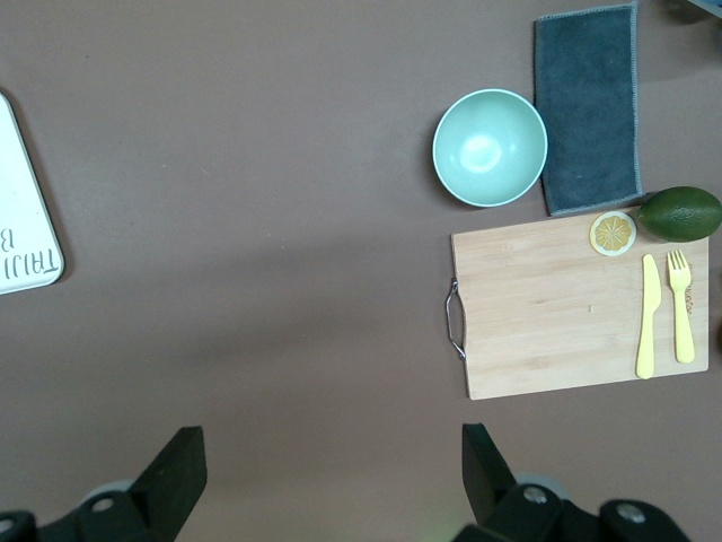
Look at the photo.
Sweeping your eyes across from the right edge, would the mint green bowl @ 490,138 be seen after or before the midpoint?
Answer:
Before
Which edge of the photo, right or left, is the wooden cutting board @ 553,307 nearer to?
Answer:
Right
